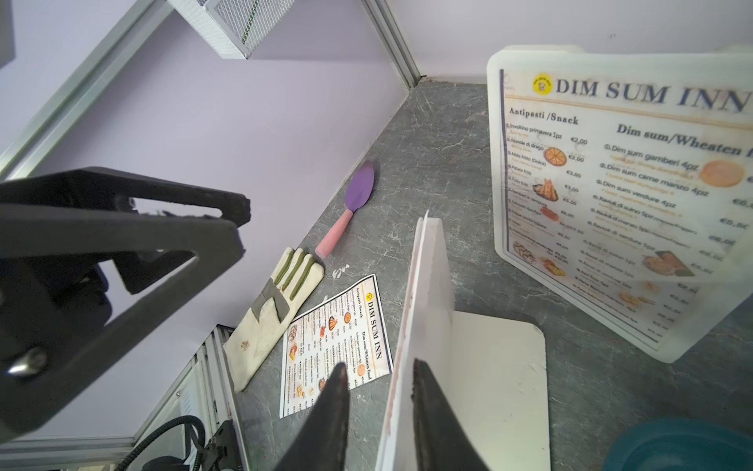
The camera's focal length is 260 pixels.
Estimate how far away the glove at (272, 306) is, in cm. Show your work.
Real size ~ 25.7 cm
Edges: (229, 369), (310, 254)
Size in pixels = sqrt((310 - 229)**2 + (369 - 254)**2) = 141 px
Distance from the camera = focal length * real size / size in pixels = 260 * 25.7 / 141 = 47.4 cm
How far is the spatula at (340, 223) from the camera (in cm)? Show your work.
Real size ~ 20.7 cm
Edges: (324, 257), (372, 163)
Size in pixels = sqrt((372 - 324)**2 + (257 - 163)**2) = 106 px
Distance from the camera = focal length * real size / size in pixels = 260 * 20.7 / 106 = 50.8 cm
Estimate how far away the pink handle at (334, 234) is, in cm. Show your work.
Real size ~ 10.4 cm
Edges: (318, 256), (352, 211)
Size in pixels = sqrt((352 - 318)**2 + (256 - 211)**2) = 56 px
Distance from the camera = focal length * real size / size in pixels = 260 * 10.4 / 56 = 48.3 cm
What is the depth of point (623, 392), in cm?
22.2
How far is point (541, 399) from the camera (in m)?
0.244
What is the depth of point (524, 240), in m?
0.272
